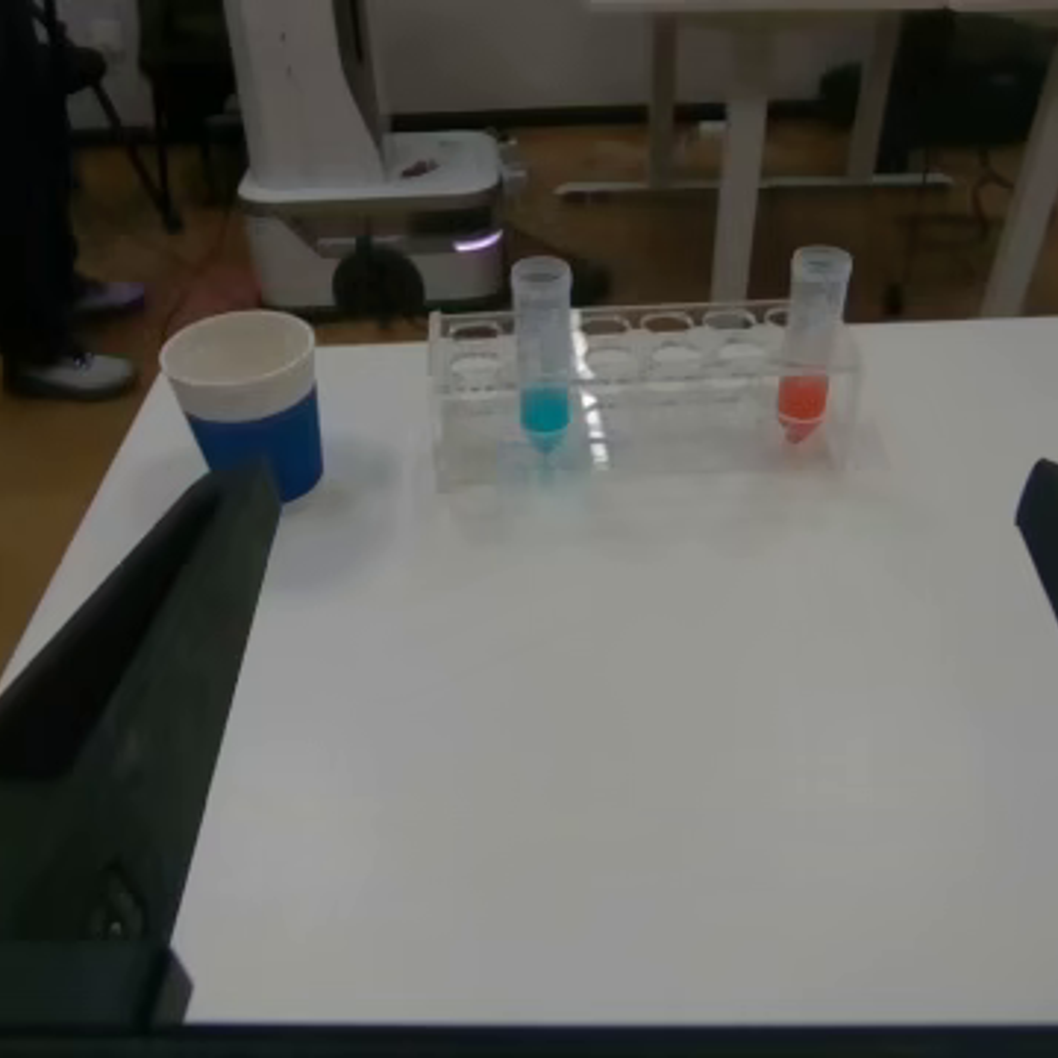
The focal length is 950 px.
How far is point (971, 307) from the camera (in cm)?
222.6
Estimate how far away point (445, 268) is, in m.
2.12
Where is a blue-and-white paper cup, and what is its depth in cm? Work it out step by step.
Pixel: (233, 357)
Endpoints: (187, 411), (316, 401)
Size in pixels = √((316 - 187)² + (411 - 401)²) = 129 px
True size ≈ 6.3 cm
Depth = focal length × true size / size in pixels = 950 × 6.3 / 129 = 46.4 cm
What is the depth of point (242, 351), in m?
0.51
